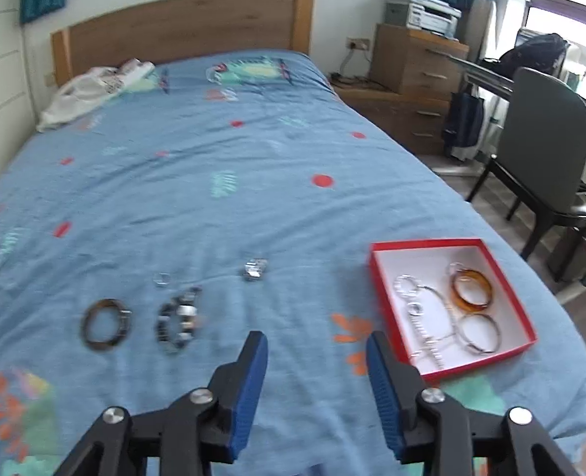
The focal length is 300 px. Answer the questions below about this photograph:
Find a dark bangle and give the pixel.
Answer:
(105, 325)

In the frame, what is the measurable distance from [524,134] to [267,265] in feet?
3.422

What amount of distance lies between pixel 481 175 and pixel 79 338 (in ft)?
4.616

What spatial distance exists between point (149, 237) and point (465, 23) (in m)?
2.149

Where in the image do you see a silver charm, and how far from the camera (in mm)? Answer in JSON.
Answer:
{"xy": [255, 269], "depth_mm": 425}

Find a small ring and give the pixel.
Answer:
[162,279]

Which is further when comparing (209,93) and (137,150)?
(209,93)

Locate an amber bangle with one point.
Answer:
(471, 291)

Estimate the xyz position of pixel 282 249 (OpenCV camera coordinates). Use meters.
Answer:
(-0.016, 0.017, 0.458)

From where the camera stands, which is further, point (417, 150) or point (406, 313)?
point (417, 150)

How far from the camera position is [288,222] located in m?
0.506

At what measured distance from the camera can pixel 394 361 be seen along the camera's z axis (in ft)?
0.298

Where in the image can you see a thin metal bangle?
[478, 333]

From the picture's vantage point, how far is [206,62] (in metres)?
1.255

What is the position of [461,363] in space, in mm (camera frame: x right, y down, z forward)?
(213, 158, 319)

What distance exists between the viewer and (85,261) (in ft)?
1.368

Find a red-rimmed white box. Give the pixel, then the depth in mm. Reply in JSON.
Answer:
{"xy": [509, 313], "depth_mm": 356}

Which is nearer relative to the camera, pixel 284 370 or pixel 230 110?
pixel 284 370

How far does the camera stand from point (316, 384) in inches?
12.00

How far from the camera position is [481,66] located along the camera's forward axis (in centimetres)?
120.8

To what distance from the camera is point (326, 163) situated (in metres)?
0.679

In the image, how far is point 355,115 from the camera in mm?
1020

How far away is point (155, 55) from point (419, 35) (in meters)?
1.478
